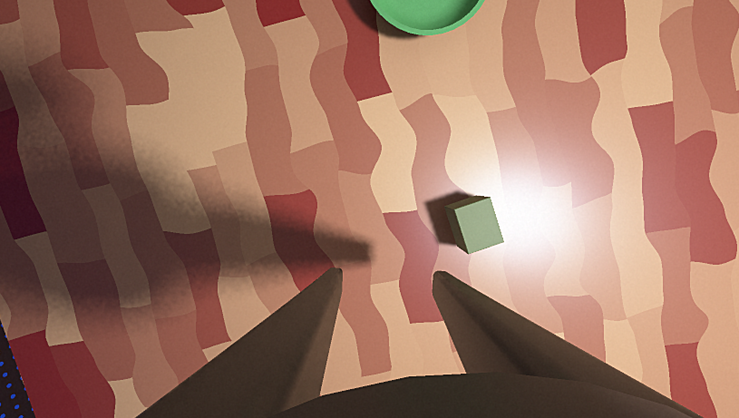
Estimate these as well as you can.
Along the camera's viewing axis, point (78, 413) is 21 cm out.
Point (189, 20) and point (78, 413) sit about 28 cm from each other.
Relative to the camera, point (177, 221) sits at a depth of 20 cm.
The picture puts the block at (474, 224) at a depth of 18 cm.
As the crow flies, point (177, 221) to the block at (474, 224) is 19 cm.
